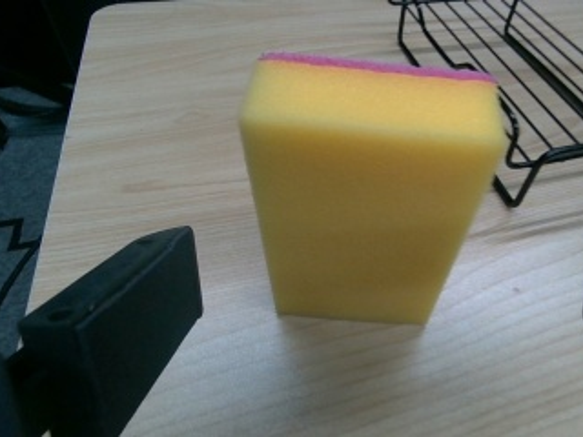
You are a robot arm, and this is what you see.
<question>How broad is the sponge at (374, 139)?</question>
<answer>6.8 cm</answer>
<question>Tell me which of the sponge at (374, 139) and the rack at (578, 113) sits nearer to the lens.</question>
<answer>The sponge</answer>
